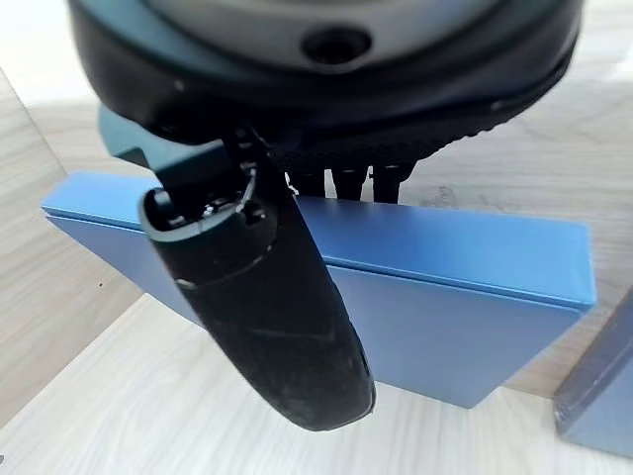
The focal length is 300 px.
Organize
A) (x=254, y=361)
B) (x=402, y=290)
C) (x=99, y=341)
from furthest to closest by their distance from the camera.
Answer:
(x=99, y=341), (x=402, y=290), (x=254, y=361)

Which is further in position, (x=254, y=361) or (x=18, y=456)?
(x=18, y=456)

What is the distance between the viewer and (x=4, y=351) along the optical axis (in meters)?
0.308

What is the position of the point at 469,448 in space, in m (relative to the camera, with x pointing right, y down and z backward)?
(0.119, 0.157, -0.232)

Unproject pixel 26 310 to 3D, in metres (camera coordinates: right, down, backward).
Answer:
(-0.319, 0.069, -0.325)

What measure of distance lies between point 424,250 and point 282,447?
0.240m

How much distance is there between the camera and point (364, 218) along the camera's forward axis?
0.343ft

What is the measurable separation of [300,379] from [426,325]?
0.062 m

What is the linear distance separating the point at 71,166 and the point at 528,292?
42.8cm

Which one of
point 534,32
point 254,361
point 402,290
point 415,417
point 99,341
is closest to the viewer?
point 534,32

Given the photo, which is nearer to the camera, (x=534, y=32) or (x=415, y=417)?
(x=534, y=32)

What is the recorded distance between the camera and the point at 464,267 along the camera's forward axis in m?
0.088

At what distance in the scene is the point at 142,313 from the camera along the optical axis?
420 mm

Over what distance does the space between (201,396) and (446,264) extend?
0.303 meters

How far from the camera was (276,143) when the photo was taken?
6.4cm

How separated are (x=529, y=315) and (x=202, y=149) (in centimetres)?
10.0

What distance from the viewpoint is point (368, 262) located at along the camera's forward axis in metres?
0.095

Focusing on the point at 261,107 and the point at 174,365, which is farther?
the point at 174,365

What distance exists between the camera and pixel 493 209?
160mm

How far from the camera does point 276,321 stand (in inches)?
2.61

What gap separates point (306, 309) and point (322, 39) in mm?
52

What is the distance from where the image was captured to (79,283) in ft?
1.213

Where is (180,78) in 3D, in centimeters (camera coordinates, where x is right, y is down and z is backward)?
(-2.1, -2.7, -4.7)
